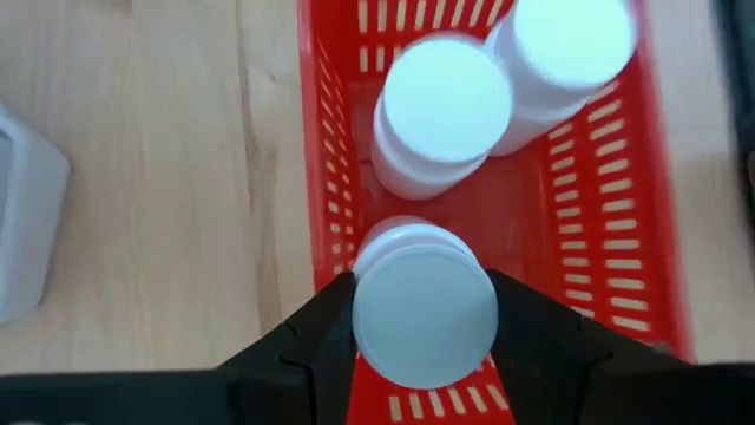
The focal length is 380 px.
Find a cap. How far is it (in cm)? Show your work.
Location: (426, 309)
Edge pixels: (425, 246), (425, 387)
Size in the image = 387 - 246 = 141 px
Real size ≈ 3.5 cm
Distance = focal length × real size / size in the image = 380 × 3.5 / 141 = 9.4 cm
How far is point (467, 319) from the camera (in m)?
0.091
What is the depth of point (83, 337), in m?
0.164
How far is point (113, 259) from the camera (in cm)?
16.7
